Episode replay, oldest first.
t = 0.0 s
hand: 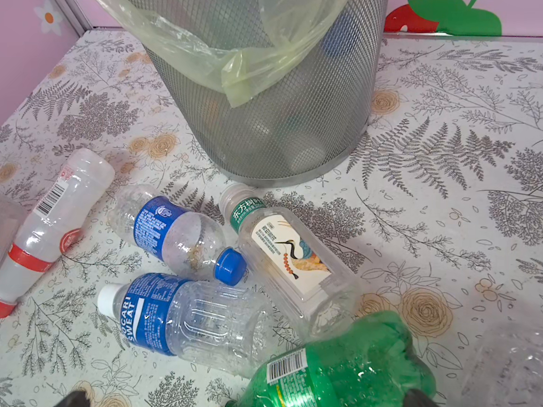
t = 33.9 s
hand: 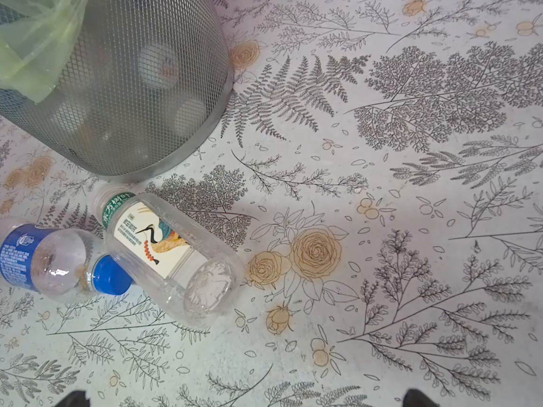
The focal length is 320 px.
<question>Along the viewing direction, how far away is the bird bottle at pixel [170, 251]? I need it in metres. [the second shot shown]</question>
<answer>0.204 metres</answer>
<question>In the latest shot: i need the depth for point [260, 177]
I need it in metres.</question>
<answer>0.295 metres</answer>
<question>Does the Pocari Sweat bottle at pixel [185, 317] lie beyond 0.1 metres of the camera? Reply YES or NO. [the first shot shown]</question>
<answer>YES</answer>
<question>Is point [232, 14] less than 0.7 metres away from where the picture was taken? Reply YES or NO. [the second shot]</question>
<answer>YES</answer>
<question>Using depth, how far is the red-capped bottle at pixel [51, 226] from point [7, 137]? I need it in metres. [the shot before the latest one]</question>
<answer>0.325 metres</answer>
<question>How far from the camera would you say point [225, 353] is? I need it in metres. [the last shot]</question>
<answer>0.232 metres</answer>
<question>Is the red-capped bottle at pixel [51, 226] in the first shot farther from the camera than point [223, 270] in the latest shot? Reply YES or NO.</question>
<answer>YES</answer>
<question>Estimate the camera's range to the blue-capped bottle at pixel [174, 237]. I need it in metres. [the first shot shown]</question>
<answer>0.293 metres</answer>
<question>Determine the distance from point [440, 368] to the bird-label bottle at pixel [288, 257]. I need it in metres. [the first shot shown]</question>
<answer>0.140 metres</answer>
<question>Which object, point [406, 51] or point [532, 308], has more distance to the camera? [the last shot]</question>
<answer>point [406, 51]</answer>
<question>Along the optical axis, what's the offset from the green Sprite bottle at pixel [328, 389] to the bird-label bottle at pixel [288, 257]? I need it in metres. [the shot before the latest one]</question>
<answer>0.051 metres</answer>
